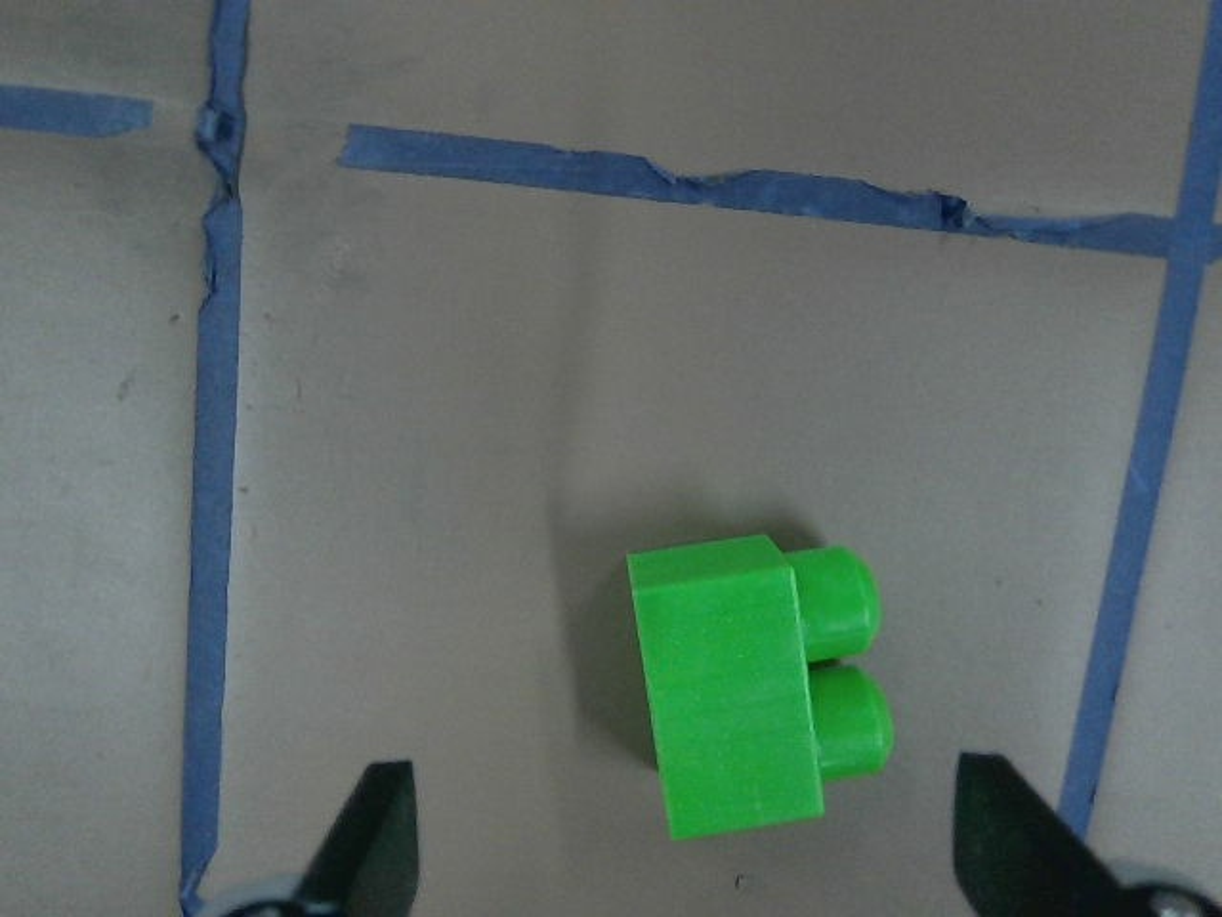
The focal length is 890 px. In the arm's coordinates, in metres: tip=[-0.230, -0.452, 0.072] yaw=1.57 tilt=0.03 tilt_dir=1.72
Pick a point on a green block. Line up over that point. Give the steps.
Green block: at (736, 616)
Spot straight below the gripper: (660, 691)
Gap right in the picture ≈ 0.017 m
Gap up in the picture ≈ 0.017 m
Picture right, in the arm's axes = (cos(yaw), sin(yaw)) = (cos(1.57), sin(1.57)) = (0.001, 1.000)
Picture up, in the arm's axes = (-sin(yaw), cos(yaw)) = (-1.000, 0.001)
Move = gap right × picture right + gap up × picture up = 0.017 × (0.001, 1.000) + 0.017 × (-1.000, 0.001) = (-0.017, 0.017) m
New position = tip + move = (-0.230, -0.452) + (-0.017, 0.017) = (-0.247, -0.435) m
Length of the move = √((-0.017)² + 0.017²) = 0.024 m
Already lined up (within 0.02 m)? 0.024 ≥ 0.02, so no
